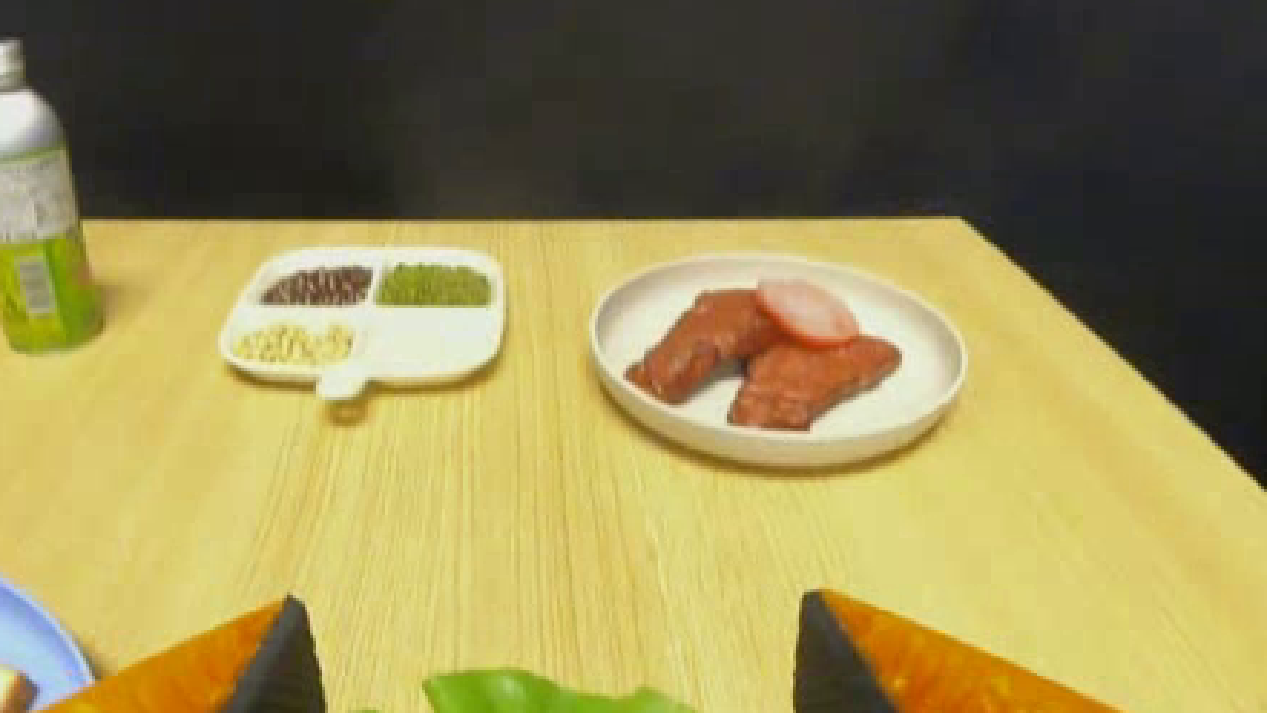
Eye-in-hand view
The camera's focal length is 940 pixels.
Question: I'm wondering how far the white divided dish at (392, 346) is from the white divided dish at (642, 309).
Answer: 5.8 inches or so.

